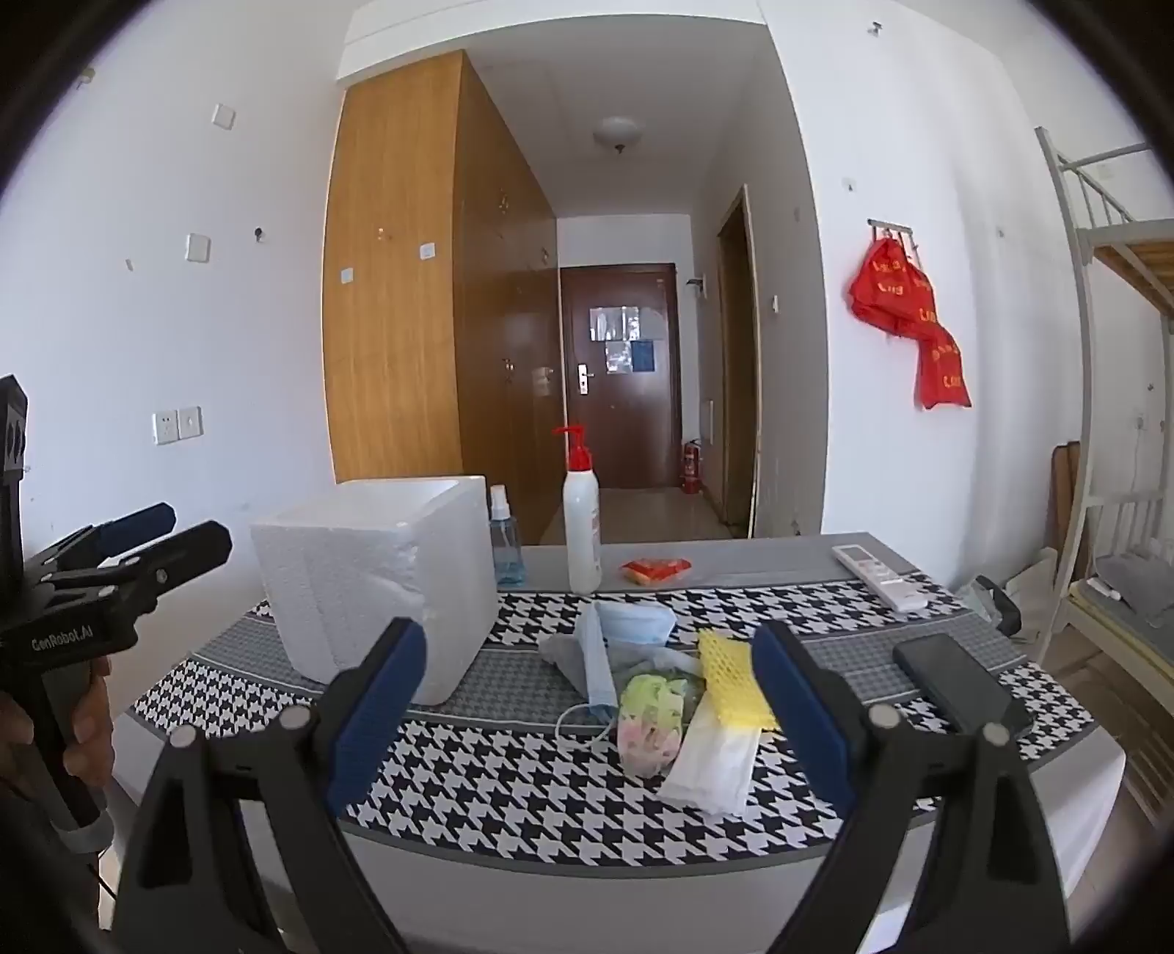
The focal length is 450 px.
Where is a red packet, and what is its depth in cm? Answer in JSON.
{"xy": [656, 569], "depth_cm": 54.8}
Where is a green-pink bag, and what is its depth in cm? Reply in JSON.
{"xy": [650, 716], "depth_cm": 29.3}
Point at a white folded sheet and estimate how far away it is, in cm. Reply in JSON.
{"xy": [715, 764], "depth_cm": 25.1}
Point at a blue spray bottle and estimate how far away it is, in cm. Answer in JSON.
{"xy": [505, 539], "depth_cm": 56.0}
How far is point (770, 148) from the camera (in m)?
1.355
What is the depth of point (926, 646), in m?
0.326
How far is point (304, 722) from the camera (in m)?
0.065
